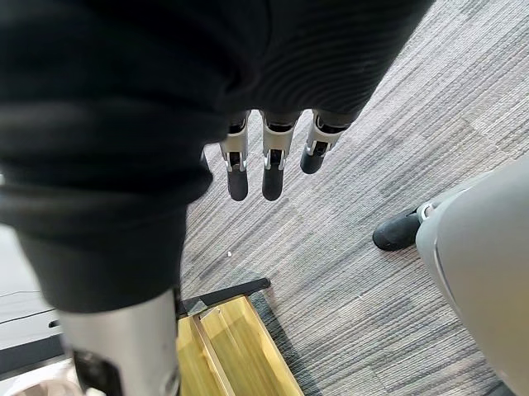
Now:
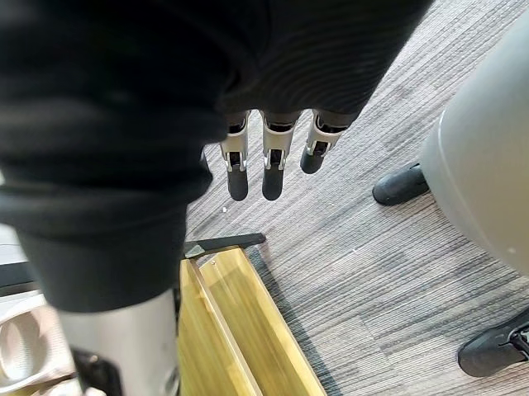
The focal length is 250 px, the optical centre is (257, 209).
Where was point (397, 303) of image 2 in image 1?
[408, 352]
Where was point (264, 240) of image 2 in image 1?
[269, 285]
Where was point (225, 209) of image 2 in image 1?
[230, 254]
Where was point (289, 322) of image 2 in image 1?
[298, 373]
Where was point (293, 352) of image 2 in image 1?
out of view
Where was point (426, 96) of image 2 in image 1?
[417, 146]
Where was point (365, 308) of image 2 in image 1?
[376, 358]
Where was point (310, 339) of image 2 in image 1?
[321, 392]
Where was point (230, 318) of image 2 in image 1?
[236, 371]
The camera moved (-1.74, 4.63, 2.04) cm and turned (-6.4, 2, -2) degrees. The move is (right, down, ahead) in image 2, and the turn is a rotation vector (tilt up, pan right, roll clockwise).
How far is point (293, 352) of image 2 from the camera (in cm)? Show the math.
In image 1: out of view, so can't triangulate
Estimated depth ≈ 55.4 cm
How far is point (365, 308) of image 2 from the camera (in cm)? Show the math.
In image 1: (376, 358)
Lens distortion: small
Without the rotation = (376, 358) rotated by (6.4, -2, 2) degrees = (355, 324)
Shift in y = 324 - 308 = 16 px
Pixels from centre = 324 - 209 = 115 px
Depth = (focal length · move down - pixels from centre · move ahead) / shift = (250 · 4.63 - 115 · 2.04) / 16 = (1157.5 - 234.6) / 16 = 922.9 / 16 = 57.7 cm
